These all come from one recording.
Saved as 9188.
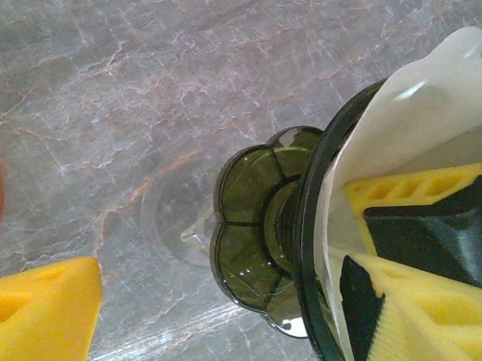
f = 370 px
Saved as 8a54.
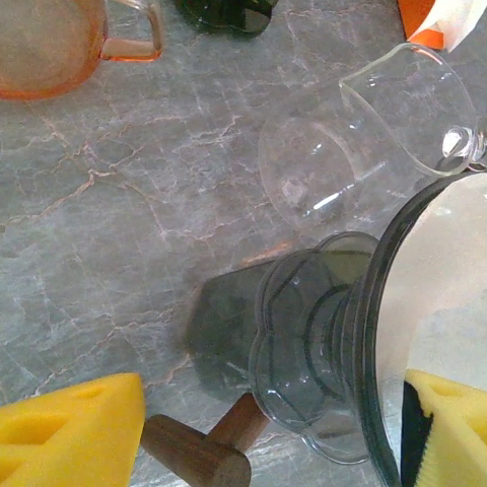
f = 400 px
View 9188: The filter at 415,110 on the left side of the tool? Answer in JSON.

{"result": false}

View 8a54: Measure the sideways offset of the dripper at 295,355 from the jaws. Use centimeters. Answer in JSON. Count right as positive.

{"right_cm": 1.3}

